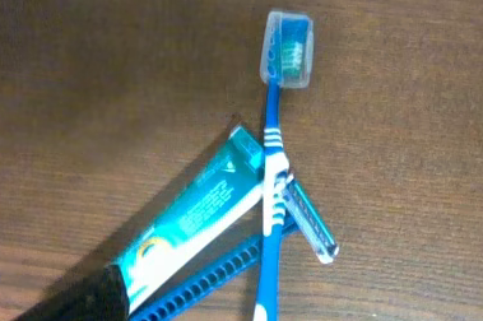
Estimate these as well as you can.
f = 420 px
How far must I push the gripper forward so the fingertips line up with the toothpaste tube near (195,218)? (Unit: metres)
Approx. 0.085 metres
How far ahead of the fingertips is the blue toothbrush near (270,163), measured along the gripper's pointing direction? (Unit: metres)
Approx. 0.101 metres
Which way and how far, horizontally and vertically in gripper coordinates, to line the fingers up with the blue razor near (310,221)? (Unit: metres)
0.003 metres to the right; 0.044 metres down
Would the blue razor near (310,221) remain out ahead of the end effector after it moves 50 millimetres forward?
Yes
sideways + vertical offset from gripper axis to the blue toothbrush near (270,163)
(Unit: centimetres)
1.6 centimetres to the left; 2.2 centimetres down
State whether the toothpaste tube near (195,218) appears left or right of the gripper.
Left
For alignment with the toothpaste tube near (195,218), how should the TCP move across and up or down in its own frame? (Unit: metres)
0.050 metres to the left; 0.042 metres down
